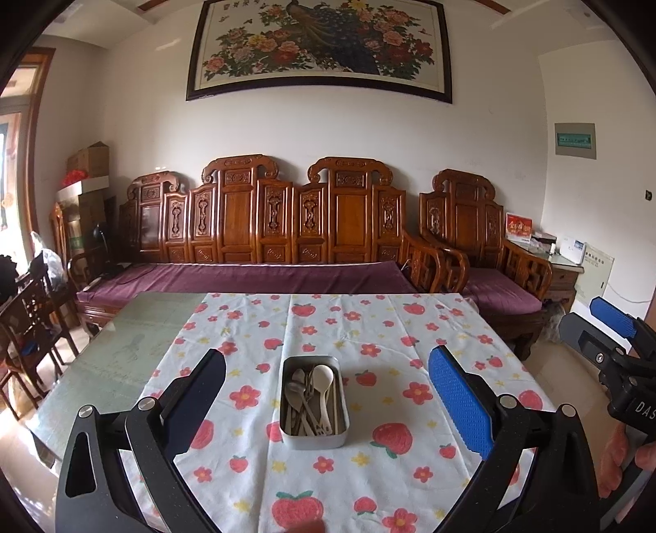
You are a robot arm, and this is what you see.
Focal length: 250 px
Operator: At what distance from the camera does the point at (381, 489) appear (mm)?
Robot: 300 mm.
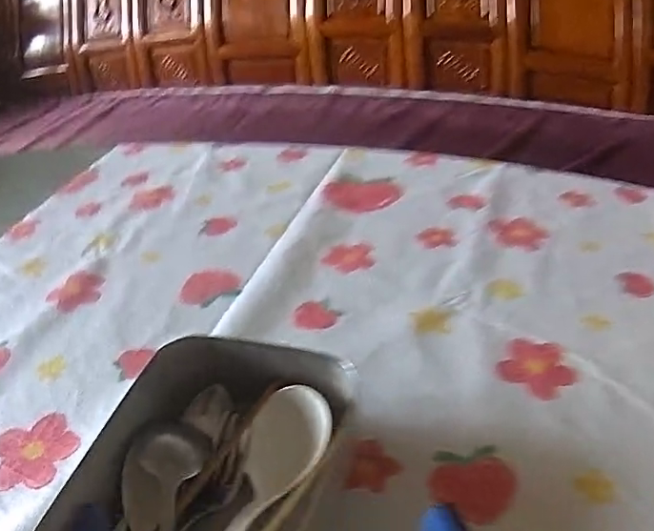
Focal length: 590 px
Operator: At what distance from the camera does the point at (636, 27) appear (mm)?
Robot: 1013 mm.
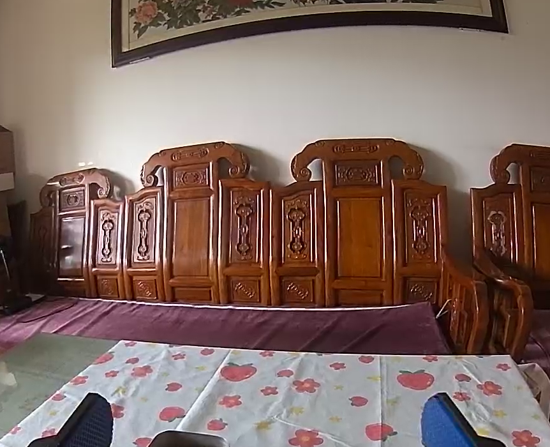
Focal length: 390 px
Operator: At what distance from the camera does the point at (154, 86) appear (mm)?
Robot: 1730 mm.
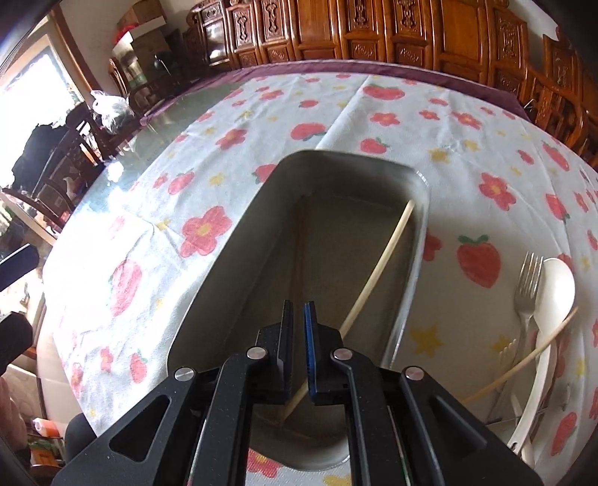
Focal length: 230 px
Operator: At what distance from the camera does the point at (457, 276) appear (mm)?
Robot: 155 mm.
